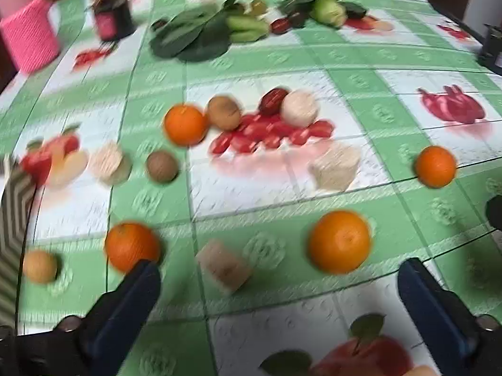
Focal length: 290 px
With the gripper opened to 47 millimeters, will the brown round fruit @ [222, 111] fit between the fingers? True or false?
true
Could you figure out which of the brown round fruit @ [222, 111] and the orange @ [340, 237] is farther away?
the brown round fruit
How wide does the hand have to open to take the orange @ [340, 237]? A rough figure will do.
approximately 32 millimeters
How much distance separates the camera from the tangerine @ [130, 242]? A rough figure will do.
approximately 131 millimeters
